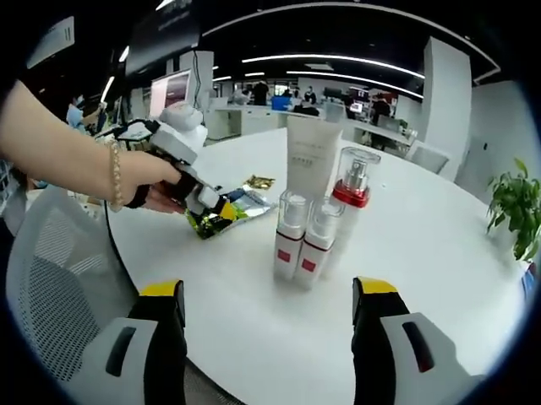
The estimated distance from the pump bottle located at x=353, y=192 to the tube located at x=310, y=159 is 5.7 cm.
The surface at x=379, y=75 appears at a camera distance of 322.2 cm.
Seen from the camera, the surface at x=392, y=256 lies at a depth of 24.7 cm.
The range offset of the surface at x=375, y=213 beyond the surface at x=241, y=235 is 6.7 cm.
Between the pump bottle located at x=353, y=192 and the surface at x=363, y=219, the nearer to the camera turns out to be the pump bottle located at x=353, y=192.
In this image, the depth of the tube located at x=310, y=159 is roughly 18.1 cm.
